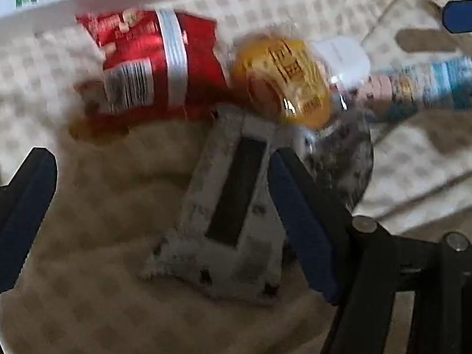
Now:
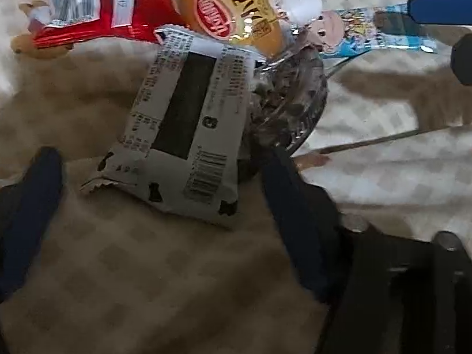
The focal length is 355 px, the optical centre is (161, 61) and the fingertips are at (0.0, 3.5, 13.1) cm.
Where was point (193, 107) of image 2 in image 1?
[244, 196]
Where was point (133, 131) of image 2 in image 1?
[188, 219]
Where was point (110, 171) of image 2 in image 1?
[166, 259]
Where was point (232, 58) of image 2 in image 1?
[283, 138]
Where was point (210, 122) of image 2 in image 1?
[259, 210]
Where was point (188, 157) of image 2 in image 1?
[237, 246]
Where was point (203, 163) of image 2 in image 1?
[251, 251]
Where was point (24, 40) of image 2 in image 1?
[81, 125]
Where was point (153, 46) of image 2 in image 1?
[206, 128]
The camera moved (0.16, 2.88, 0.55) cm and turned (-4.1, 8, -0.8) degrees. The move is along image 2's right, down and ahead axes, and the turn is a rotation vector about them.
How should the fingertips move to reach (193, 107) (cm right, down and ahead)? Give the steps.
In image 1: (244, 196)
Lens distortion: too large to triangulate
Estimated depth ≈ 14.7 cm
Right of the camera = (x - centre x) · depth / focal length = (193 - 161) · 14.7 / 355 = 1.3 cm
Down from the camera = (y - centre y) · depth / focal length = (107 - 61) · 14.7 / 355 = 1.9 cm
From the fingertips = (right, down, depth) - fingertips = (1.3, 1.9, 14.7) - (0.0, 3.5, 13.1) = (1.3, -1.6, 1.6) cm
If I closed now, would that point be between the fingertips? no
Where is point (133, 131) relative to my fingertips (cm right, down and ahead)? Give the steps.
In image 1: (188, 219)
Lens distortion: too large to triangulate
Estimated depth ≈ 13.5 cm
Right of the camera = (x - centre x) · depth / focal length = (133 - 161) · 13.5 / 355 = -1.1 cm
Down from the camera = (y - centre y) · depth / focal length = (131 - 61) · 13.5 / 355 = 2.7 cm
From the fingertips = (right, down, depth) - fingertips = (-1.1, 2.7, 13.5) - (0.0, 3.5, 13.1) = (-1.1, -0.8, 0.4) cm
If I closed now, would that point be between the fingertips? maybe
